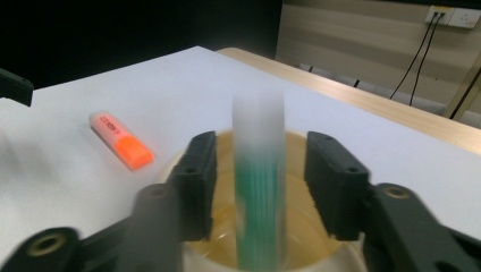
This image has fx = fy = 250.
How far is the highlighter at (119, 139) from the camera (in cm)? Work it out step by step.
Physical size ≈ 2.7 cm
Edge pixels: (111, 148), (129, 130)
Size in pixels = √((129 - 111)² + (148 - 130)²) = 25 px
Distance = focal length · physical size / size in pixels = 250 · 2.7 / 25 = 27.0 cm
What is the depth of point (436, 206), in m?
0.208
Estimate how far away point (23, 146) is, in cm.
28.1
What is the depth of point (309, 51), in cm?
142.4
